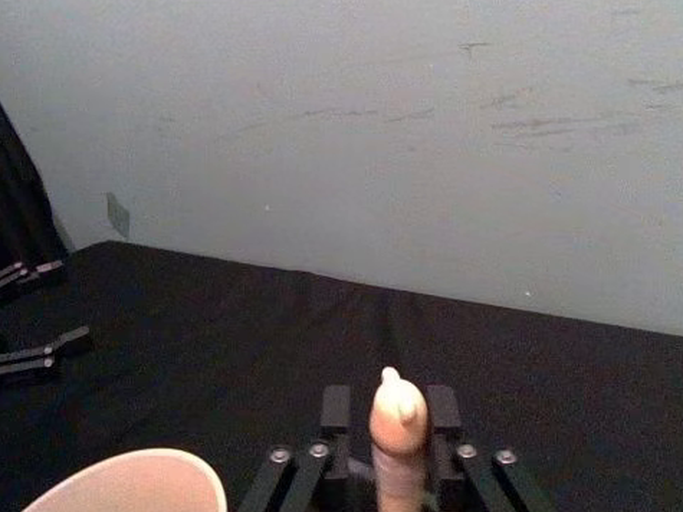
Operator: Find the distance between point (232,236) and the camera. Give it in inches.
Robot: 27.1 inches.
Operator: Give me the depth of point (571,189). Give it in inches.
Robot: 15.6 inches.
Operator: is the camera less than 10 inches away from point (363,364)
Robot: No.
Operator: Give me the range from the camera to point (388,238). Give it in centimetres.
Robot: 53.0 centimetres.
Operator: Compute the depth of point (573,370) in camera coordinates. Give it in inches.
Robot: 15.4 inches.
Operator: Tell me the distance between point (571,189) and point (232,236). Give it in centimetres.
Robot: 41.5 centimetres.
